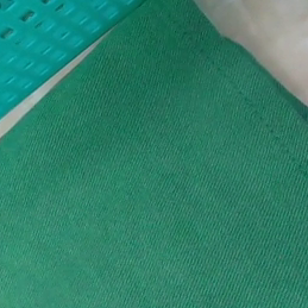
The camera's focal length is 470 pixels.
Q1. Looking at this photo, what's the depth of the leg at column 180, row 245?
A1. About 19.8 centimeters from the camera.

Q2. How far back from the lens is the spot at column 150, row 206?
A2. Estimated at 20.6 centimeters.

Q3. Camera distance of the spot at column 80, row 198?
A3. Roughly 22.0 centimeters.

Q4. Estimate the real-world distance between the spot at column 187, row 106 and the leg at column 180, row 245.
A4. Roughly 6.0 centimeters in a straight line.

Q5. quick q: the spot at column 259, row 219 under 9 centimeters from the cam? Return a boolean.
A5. False

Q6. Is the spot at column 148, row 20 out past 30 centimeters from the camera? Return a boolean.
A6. False

